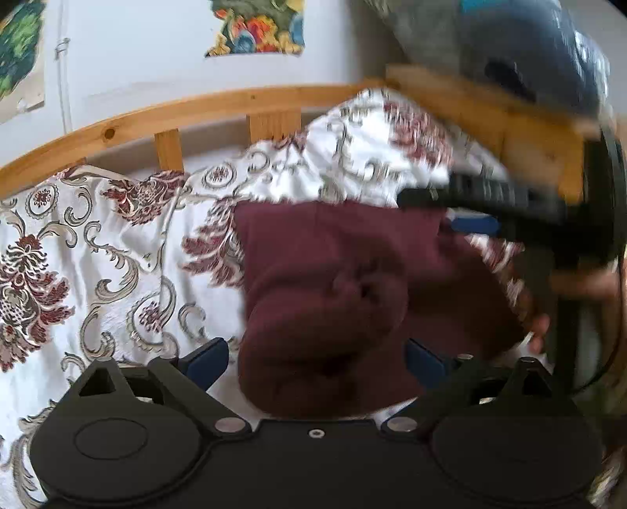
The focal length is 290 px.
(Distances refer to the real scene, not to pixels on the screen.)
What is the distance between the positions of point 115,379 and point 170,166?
0.509 meters

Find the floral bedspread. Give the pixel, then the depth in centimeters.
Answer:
(98, 255), 31.3 centimeters

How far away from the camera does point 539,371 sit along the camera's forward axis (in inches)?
2.84

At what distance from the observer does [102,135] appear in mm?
368

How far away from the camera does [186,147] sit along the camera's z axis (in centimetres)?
49.3

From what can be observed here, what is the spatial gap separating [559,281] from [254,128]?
560 millimetres

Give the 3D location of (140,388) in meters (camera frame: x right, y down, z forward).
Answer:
(-0.059, 0.039, 0.078)

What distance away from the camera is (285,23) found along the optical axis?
0.488 m

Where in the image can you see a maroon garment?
[333,290]

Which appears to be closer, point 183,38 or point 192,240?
point 192,240

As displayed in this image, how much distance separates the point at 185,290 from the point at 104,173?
1.058 feet

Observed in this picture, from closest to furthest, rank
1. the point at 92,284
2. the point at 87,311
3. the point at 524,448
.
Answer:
the point at 524,448, the point at 87,311, the point at 92,284

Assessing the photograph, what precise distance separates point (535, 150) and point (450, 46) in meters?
0.255

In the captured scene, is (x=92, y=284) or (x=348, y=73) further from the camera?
(x=348, y=73)

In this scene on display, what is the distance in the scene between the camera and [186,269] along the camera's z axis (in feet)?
1.025

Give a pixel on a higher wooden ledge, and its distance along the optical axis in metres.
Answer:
(490, 106), 0.438 metres

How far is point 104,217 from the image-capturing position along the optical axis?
36.2 cm

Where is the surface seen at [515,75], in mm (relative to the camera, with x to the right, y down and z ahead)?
(323, -318, 317)

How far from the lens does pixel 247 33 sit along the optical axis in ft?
1.517

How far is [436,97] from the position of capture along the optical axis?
1.769 feet

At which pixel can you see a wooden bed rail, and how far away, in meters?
(196, 114), 0.452 meters
